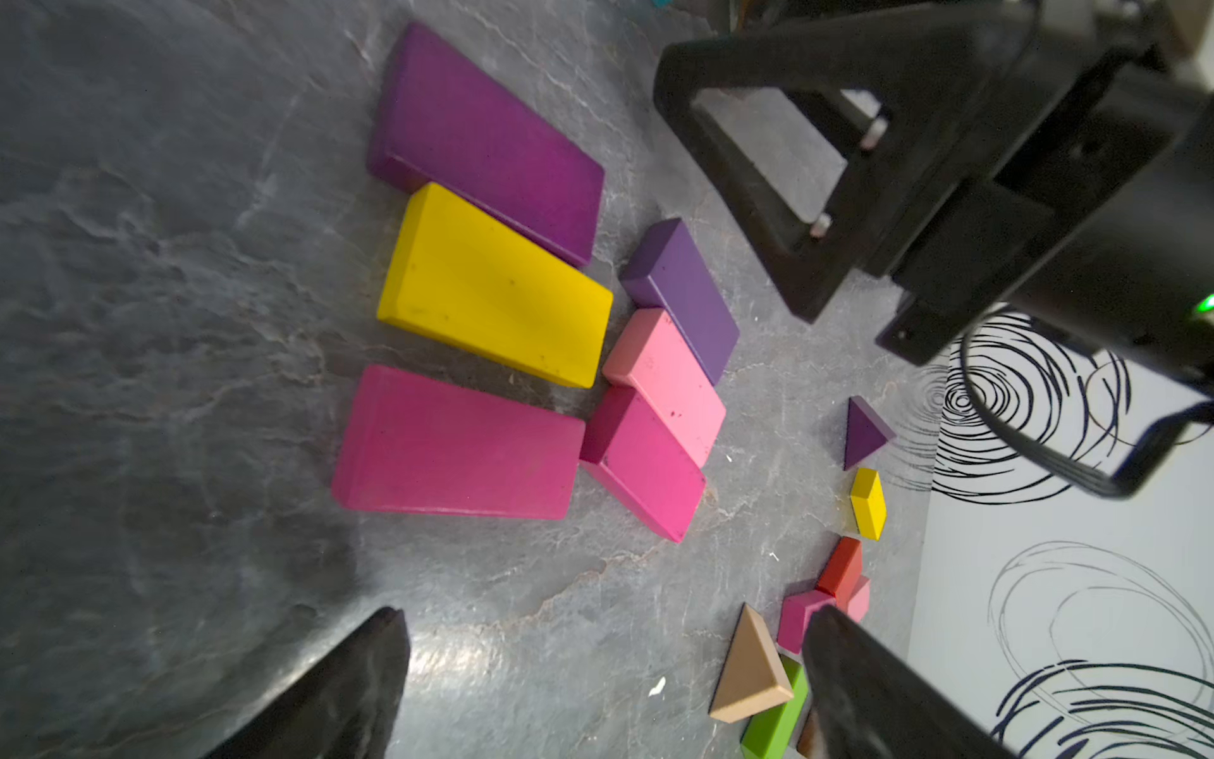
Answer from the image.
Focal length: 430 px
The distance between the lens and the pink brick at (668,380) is 16 centimetres.
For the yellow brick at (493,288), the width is 3 centimetres.
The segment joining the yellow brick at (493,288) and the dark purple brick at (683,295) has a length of 8 centimetres.
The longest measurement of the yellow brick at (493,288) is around 6 centimetres.
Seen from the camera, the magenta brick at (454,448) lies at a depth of 10 centimetres.
